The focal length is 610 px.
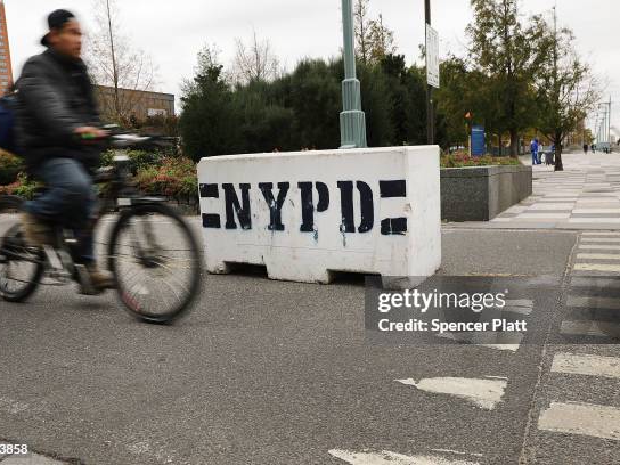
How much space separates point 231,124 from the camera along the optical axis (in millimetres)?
20093

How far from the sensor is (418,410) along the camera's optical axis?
9.17ft

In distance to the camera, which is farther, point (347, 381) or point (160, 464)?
point (347, 381)

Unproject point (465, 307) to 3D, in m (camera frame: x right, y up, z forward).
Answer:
(1.16, -0.56, 4.56)

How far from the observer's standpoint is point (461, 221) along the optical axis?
10.1 metres

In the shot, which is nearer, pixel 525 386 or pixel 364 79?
pixel 525 386

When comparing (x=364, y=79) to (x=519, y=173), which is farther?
(x=364, y=79)

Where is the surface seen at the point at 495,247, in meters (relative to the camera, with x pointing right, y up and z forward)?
(2.19, -0.18, 7.21)

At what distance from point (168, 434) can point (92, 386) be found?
78 cm

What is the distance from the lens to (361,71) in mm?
22981

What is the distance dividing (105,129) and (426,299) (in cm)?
271

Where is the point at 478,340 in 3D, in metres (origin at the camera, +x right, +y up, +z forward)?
(1.05, -0.67, 3.80)

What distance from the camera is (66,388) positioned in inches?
125

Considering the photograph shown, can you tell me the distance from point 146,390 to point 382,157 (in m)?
2.77

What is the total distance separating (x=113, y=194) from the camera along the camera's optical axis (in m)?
4.09

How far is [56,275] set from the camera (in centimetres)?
448

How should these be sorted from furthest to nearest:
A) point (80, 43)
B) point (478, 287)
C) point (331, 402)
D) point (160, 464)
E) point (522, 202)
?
point (522, 202) → point (478, 287) → point (80, 43) → point (331, 402) → point (160, 464)

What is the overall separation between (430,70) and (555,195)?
6913mm

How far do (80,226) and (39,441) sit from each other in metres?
1.83

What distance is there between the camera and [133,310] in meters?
4.30

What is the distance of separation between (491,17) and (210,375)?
24164 mm

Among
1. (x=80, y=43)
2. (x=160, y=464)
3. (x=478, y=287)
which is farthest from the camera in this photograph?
(x=478, y=287)

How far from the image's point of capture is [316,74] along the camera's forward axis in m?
23.7
